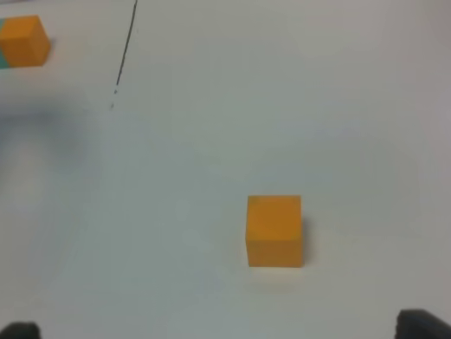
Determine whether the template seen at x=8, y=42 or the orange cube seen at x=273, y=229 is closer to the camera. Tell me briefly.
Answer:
The orange cube sits closer.
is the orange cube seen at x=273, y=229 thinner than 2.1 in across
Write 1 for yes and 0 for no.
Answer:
1
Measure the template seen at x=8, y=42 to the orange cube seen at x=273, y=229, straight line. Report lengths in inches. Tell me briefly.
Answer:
Looks like 15.2 in.
